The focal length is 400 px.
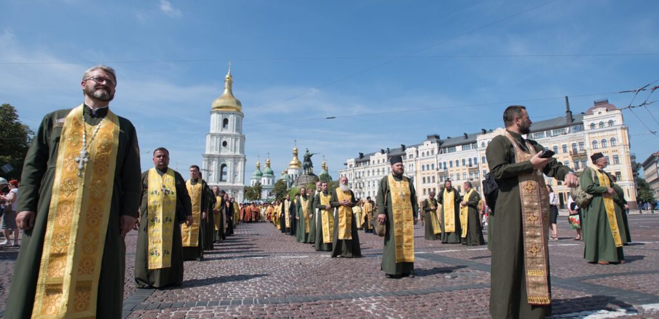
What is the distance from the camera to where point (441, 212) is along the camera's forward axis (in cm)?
1384

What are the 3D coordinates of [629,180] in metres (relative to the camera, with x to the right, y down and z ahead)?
(41.69, 2.86, 54.91)

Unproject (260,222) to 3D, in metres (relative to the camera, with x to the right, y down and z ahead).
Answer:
(-7.84, 7.14, 45.22)

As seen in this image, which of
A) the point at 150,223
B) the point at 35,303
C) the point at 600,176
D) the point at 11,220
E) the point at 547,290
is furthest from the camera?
the point at 11,220

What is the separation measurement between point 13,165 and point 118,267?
39.6 m

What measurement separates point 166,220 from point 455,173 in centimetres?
7437

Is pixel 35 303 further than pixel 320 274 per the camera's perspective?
No

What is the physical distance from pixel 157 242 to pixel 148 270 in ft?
1.41

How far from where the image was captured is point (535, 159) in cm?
359

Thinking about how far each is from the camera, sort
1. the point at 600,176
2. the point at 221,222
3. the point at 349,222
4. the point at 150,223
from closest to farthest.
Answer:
the point at 150,223 < the point at 600,176 < the point at 349,222 < the point at 221,222

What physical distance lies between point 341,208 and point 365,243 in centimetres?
448

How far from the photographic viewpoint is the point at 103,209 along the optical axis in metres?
2.97

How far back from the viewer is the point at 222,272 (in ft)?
23.7

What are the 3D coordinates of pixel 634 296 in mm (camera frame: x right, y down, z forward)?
(3534, 1590, 4586)

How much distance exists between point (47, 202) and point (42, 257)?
0.39 m

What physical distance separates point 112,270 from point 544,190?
3.80 m

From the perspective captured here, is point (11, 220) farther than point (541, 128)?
No

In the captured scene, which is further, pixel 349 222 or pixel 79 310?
pixel 349 222

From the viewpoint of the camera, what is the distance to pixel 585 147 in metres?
60.0

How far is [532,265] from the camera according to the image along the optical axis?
3613 millimetres

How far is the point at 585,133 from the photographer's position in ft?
197

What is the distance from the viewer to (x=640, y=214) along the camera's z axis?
1553 inches

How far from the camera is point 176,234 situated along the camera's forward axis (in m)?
6.41
